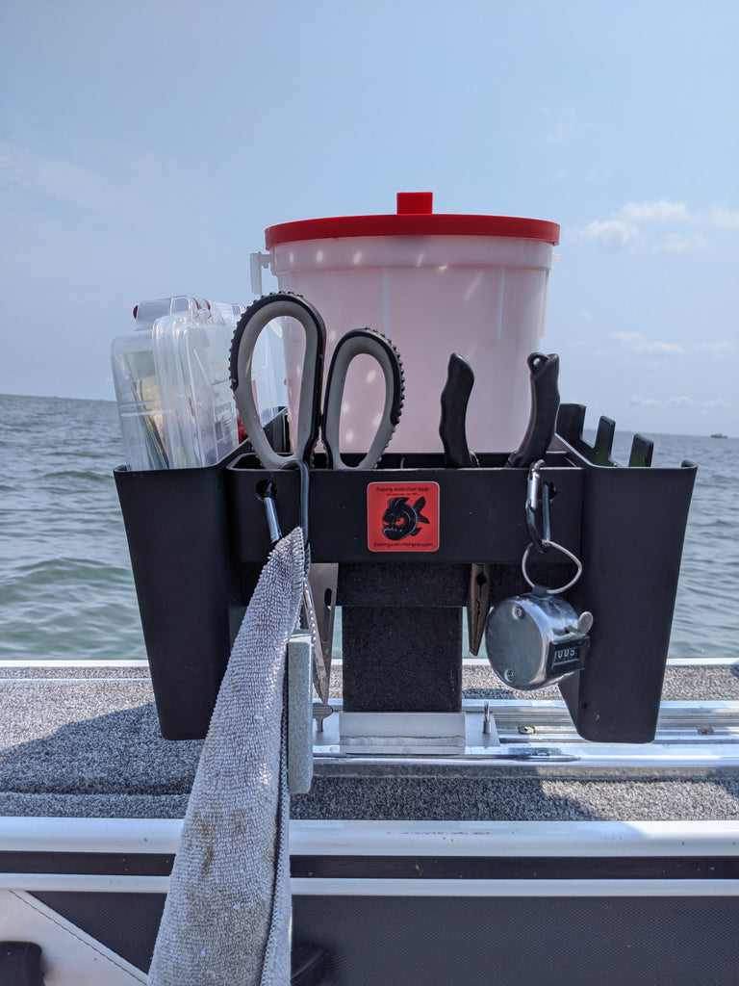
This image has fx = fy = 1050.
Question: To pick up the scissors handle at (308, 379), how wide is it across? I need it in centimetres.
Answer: 4.9cm

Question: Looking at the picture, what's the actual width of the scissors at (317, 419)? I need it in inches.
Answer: 3.4in

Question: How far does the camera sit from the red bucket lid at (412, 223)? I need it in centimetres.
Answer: 62.3cm

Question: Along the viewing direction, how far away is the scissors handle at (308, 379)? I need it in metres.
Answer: 0.577m

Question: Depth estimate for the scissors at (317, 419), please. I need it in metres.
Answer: 0.591m

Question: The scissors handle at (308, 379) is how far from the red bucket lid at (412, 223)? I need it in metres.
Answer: 0.123m

